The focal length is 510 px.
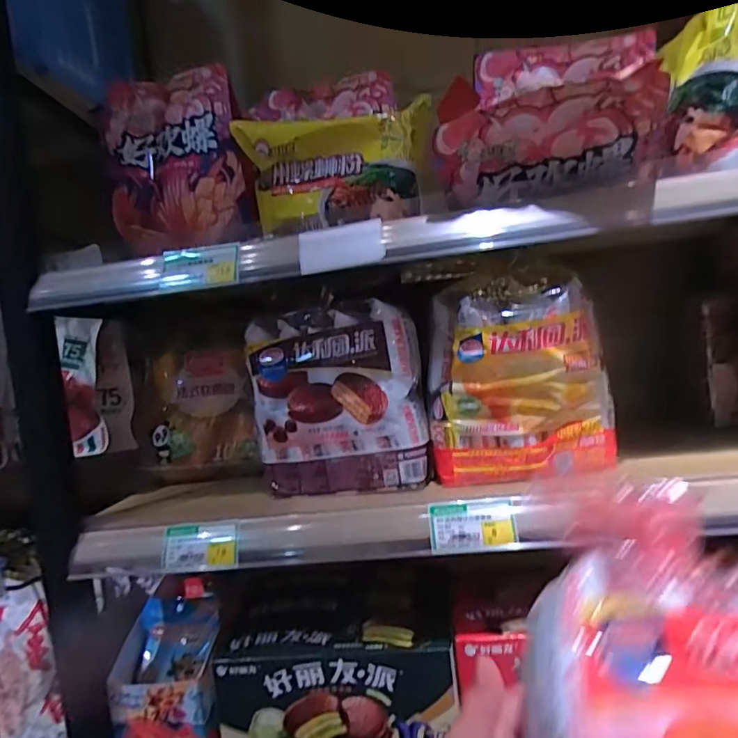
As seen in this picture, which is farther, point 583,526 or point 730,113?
point 730,113

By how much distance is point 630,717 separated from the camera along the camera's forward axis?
9.02 inches

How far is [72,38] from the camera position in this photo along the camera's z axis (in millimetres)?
581

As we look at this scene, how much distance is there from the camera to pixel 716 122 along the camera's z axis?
18.59 inches

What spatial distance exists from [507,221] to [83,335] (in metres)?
0.515

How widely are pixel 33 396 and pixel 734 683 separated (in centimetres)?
54.3

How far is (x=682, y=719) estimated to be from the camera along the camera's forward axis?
225 millimetres

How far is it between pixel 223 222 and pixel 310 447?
0.315 meters

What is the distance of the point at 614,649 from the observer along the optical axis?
0.245 m

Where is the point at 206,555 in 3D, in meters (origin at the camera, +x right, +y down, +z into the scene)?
(-0.150, 0.172, 0.468)

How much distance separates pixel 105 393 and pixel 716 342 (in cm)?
72.0

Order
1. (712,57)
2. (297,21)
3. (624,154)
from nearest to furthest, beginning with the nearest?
(624,154), (712,57), (297,21)

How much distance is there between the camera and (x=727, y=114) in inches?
18.43

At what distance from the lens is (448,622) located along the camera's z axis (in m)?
0.513

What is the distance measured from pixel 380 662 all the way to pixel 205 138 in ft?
1.992

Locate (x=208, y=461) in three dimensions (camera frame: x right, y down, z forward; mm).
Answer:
(-197, 114, 626)

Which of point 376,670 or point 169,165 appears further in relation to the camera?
point 169,165

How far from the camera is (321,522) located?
494 millimetres

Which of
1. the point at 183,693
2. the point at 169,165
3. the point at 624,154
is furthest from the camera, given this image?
the point at 169,165

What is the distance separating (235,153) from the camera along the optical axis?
2.022ft

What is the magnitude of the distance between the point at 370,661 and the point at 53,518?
1.122 feet

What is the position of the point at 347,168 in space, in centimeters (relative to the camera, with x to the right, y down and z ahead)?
(-2.5, -23.8, 60.2)

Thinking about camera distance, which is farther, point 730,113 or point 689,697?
point 730,113
